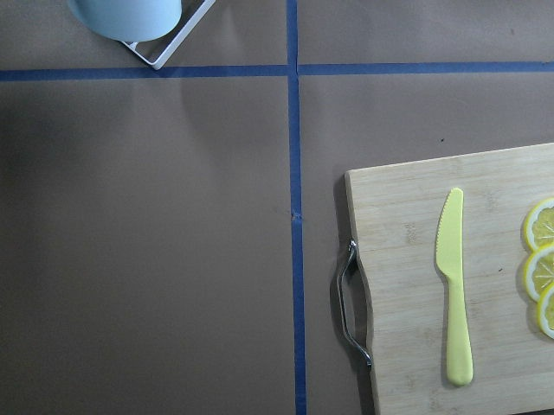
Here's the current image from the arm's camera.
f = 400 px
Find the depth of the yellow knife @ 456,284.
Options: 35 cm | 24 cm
35 cm
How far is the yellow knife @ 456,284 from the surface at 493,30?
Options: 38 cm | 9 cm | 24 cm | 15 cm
24 cm
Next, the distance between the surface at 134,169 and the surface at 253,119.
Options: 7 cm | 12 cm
12 cm
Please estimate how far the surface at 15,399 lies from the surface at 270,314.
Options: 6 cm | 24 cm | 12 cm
24 cm
